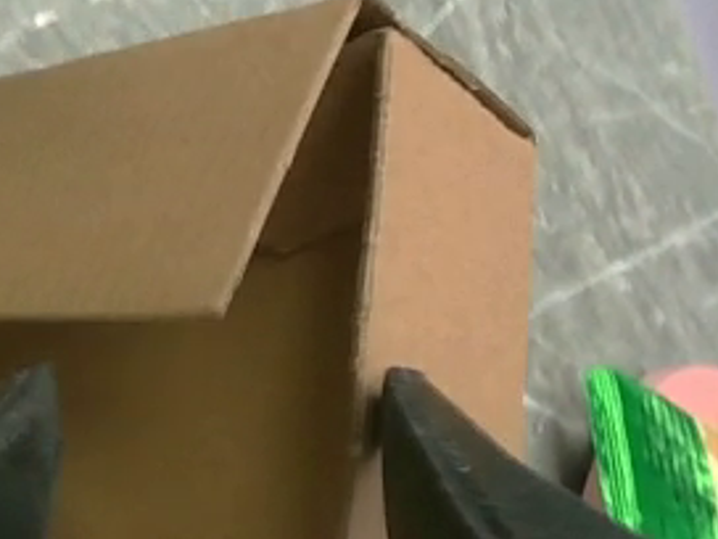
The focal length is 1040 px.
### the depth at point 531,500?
I'd say 9.7 cm.

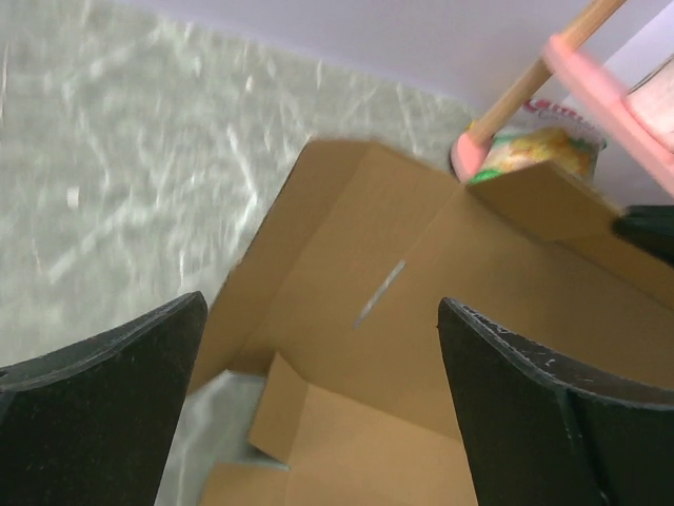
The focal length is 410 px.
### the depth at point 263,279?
I'd say 23.2 cm.

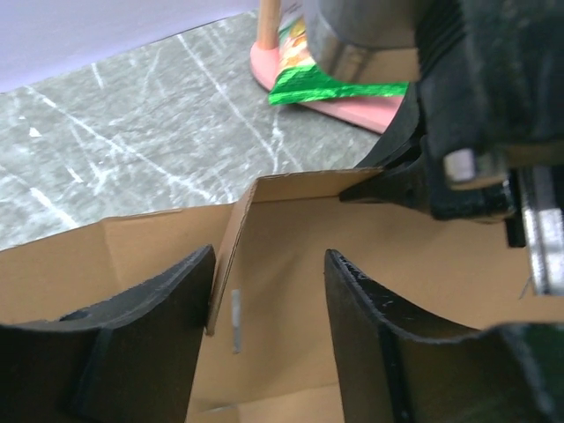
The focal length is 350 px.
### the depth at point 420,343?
I'd say 4.5 cm.

